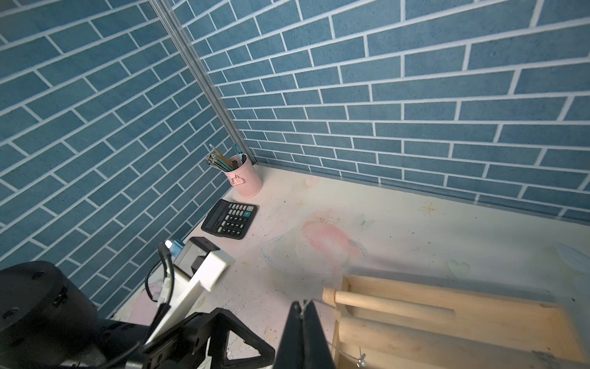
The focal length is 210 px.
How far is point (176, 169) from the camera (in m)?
0.70
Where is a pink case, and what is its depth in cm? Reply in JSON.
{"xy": [244, 180], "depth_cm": 68.6}
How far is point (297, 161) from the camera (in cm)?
75.5
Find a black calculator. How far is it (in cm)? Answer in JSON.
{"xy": [228, 219], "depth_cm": 65.5}
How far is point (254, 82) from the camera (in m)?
0.60
